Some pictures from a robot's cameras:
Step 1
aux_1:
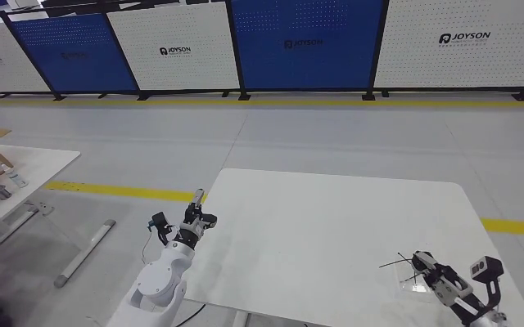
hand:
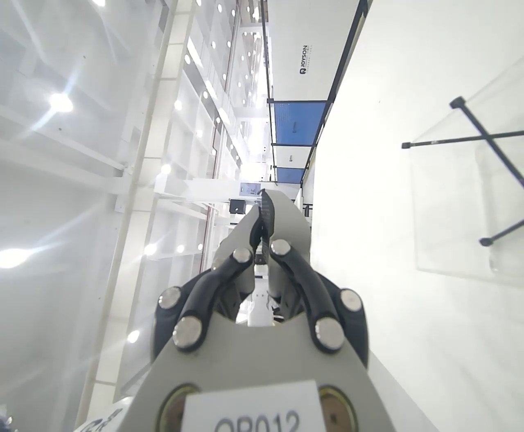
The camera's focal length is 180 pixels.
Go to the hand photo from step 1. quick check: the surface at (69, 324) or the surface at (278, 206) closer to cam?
the surface at (278, 206)
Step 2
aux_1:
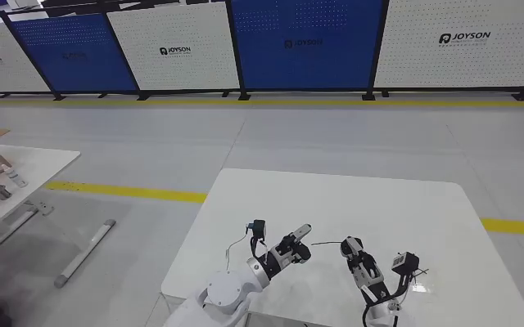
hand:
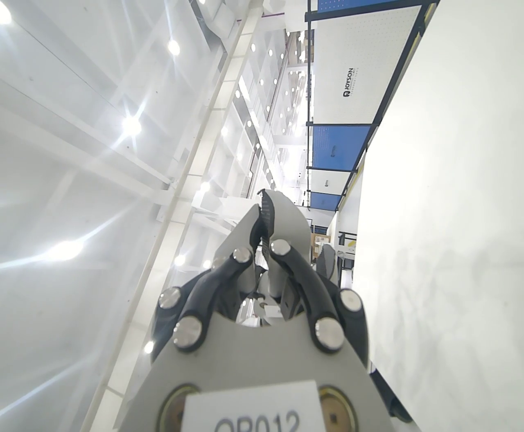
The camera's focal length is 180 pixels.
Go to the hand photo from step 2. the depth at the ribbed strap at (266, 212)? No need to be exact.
0.1 m
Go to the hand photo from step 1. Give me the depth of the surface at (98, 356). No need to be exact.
3.1 m
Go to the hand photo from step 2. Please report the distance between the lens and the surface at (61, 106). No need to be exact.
2.2 m
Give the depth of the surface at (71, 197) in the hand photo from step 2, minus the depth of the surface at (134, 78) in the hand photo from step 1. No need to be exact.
-0.9 m
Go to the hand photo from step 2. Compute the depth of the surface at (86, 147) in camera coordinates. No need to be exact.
2.5 m
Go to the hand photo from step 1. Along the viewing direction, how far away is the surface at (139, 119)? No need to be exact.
3.5 m
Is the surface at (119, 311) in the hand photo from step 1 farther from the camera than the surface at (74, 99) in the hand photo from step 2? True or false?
true
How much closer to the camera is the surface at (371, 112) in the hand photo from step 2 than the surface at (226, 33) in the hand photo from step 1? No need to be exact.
2.4 m
